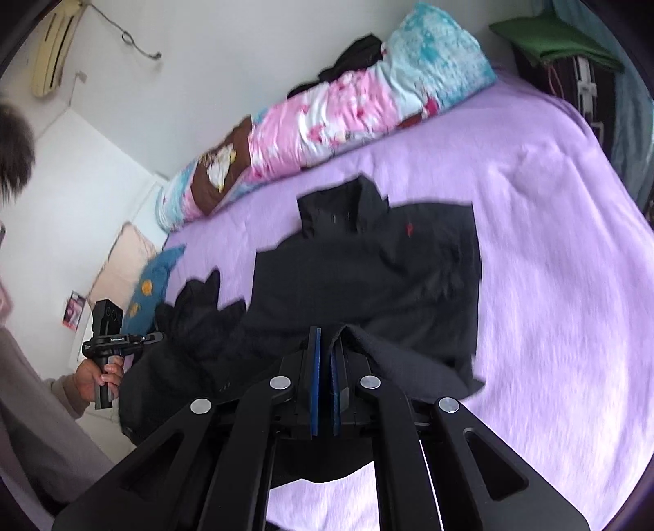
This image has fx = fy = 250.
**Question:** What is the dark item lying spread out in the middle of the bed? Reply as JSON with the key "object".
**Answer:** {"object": "black collared shirt"}

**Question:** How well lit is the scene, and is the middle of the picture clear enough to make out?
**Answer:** The scene is brightly lit, and the middle is clear enough to make out.

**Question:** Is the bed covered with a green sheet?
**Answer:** No, it's purple.

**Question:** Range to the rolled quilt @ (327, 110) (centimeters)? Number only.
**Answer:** 67

